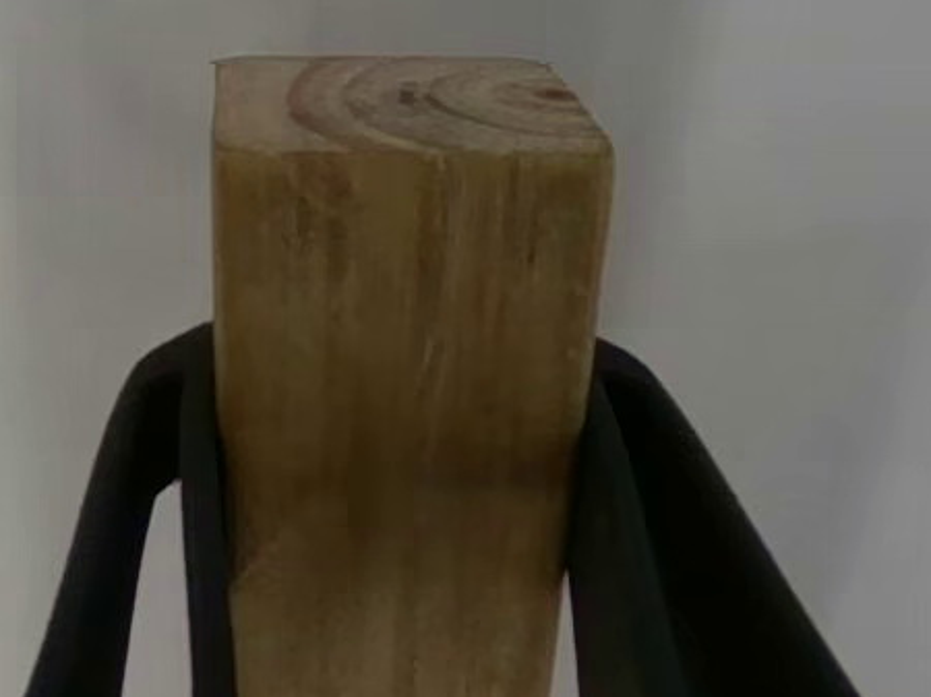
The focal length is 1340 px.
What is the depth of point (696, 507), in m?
0.098
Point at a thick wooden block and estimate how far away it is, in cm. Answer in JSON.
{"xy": [414, 170], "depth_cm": 9.3}
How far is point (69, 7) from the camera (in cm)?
14.0
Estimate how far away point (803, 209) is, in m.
0.155
